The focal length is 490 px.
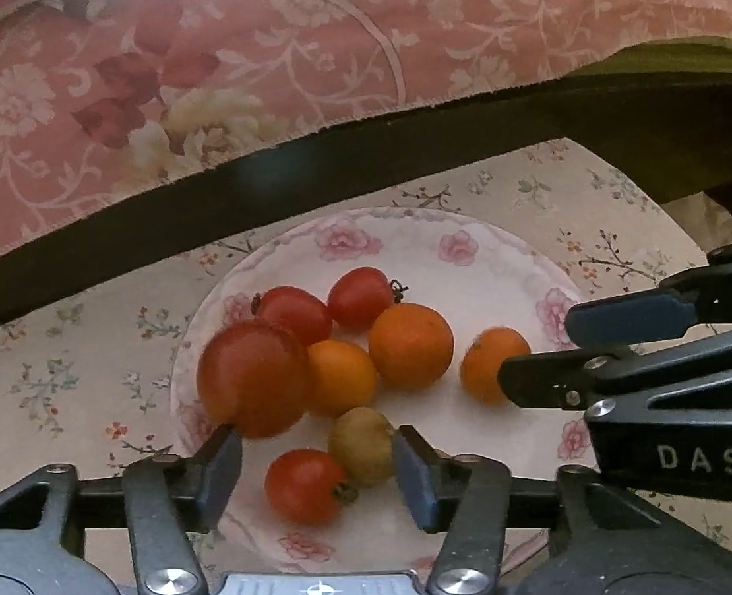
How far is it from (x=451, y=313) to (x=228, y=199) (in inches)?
5.52

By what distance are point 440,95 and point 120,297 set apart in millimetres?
225

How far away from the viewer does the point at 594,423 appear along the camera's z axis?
0.102 m

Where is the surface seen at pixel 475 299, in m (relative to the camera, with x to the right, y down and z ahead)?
(0.054, 0.001, 0.238)

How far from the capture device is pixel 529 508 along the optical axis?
0.093 meters

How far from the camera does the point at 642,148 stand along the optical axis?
1.276 feet

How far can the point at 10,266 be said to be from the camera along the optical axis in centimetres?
23.2

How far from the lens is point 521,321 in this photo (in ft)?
0.740

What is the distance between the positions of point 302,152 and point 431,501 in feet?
0.726

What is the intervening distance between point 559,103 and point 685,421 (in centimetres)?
30.0

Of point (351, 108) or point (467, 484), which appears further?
point (351, 108)

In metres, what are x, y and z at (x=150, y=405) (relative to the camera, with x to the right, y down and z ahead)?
(-0.104, 0.052, 0.219)

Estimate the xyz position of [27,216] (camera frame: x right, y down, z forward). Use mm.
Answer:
(-184, -47, 222)

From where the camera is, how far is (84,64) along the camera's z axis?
0.657 ft

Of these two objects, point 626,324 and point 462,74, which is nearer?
point 626,324

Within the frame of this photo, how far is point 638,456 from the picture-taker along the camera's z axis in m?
0.094

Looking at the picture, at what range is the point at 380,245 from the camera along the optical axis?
0.253m

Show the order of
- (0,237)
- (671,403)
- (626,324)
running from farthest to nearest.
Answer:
(0,237) > (626,324) > (671,403)

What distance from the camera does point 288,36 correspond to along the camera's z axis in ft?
0.768

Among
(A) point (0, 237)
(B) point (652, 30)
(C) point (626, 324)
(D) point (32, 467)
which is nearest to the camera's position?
(C) point (626, 324)

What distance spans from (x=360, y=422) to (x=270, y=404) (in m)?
0.036

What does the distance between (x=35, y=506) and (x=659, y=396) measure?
0.134m

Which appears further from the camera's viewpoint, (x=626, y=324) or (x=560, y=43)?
(x=560, y=43)
